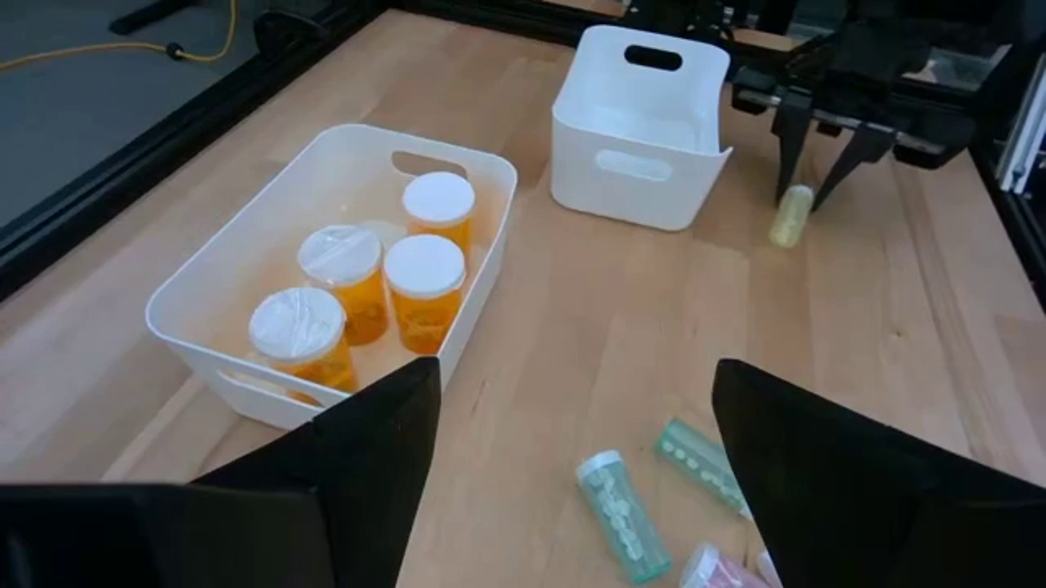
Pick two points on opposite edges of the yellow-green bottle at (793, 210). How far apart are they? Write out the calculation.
Physical size ≈ 5.5 cm
Opposite edges: (780, 245), (803, 185)
Apparent size = sqrt((803 - 780)^2 + (245 - 185)^2) = 64 px
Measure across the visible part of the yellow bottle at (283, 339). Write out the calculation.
Physical size ≈ 4.4 cm
Opposite edges: (250, 339), (344, 339)
Apparent size = 344 - 250 = 94 px
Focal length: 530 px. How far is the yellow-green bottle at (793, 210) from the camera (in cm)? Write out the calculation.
Depth = focal length * physical size / apparent size = 530 * 5.5 / 64 = 45.5 cm
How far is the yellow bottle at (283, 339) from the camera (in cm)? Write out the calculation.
Depth = focal length * physical size / apparent size = 530 * 4.4 / 94 = 24.8 cm
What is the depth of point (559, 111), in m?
0.447
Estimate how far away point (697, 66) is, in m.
0.514
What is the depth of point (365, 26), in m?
0.670
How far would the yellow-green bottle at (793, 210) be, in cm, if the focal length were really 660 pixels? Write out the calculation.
Depth = focal length * physical size / apparent size = 660 * 5.5 / 64 = 56.7 cm
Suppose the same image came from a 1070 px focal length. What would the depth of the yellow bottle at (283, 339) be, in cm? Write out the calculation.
Depth = focal length * physical size / apparent size = 1070 * 4.4 / 94 = 50.1 cm
